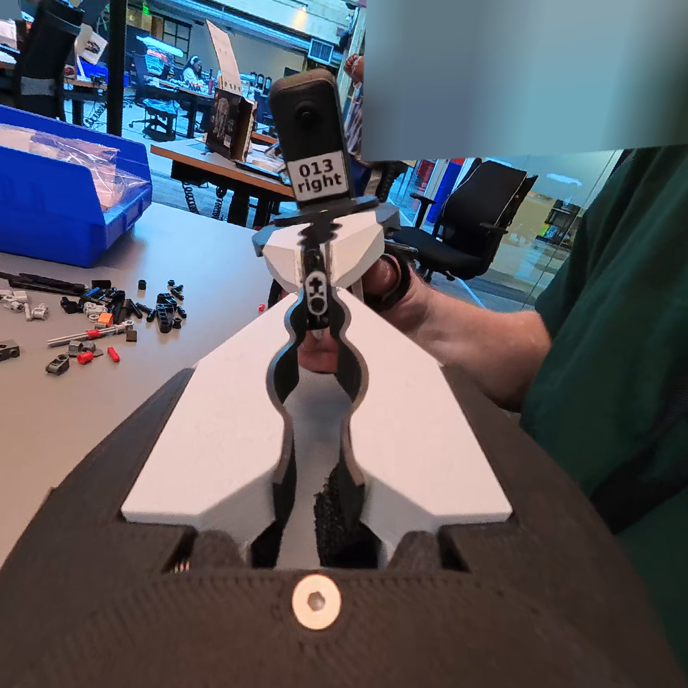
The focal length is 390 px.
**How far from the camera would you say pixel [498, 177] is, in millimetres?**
2401

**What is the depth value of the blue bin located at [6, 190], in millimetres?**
320

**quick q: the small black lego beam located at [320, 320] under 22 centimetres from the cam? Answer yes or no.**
yes

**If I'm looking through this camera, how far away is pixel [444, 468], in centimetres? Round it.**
7

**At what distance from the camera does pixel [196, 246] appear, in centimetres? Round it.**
52

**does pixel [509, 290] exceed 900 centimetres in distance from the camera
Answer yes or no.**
no

